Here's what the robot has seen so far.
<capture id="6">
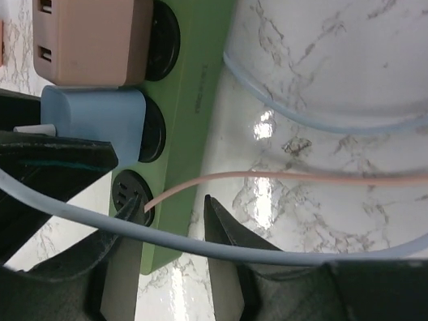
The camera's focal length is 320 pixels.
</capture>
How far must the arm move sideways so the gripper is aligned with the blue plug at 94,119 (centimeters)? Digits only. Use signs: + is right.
-3
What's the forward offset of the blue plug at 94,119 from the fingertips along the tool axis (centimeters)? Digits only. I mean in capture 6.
2
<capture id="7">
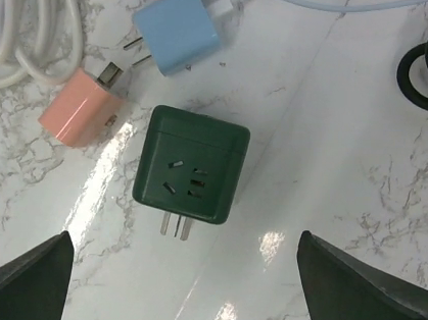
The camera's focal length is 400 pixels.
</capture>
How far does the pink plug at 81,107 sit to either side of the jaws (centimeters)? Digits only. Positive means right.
-6
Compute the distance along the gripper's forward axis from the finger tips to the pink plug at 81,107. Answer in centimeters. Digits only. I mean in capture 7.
11
